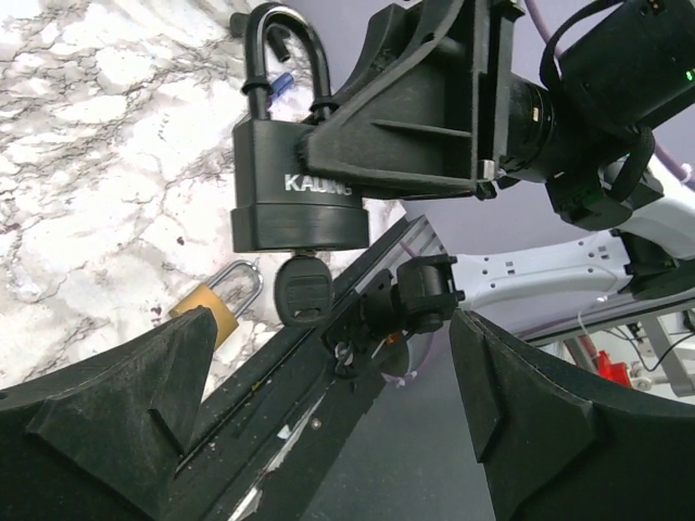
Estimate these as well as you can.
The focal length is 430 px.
(1) Before grasping the brass padlock at x=228, y=314, should you move the gripper right?
(a) No
(b) Yes
Solution: (a) No
(2) fingertips to the brass padlock at x=228, y=314, forward component along the approach axis only?
(a) 15.5 cm
(b) 8.3 cm
Solution: (a) 15.5 cm
